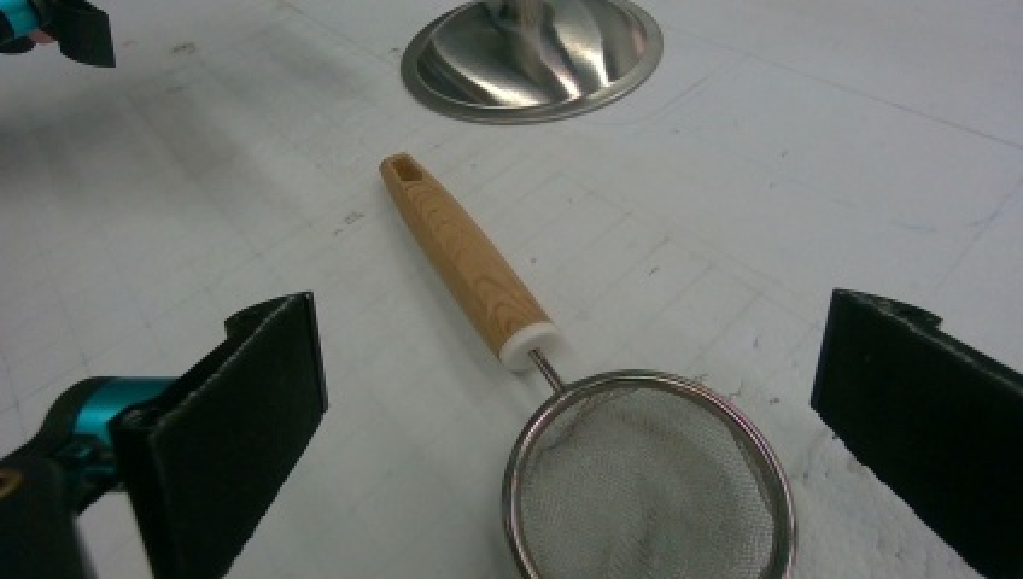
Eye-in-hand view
Input: how wide would u say the handle at 498,305 is
Output: I'd put it at 20 millimeters.
Input: Calculate the distance from the handle at 498,305 to the strainer at 647,495.
Output: Looks like 70 millimeters.
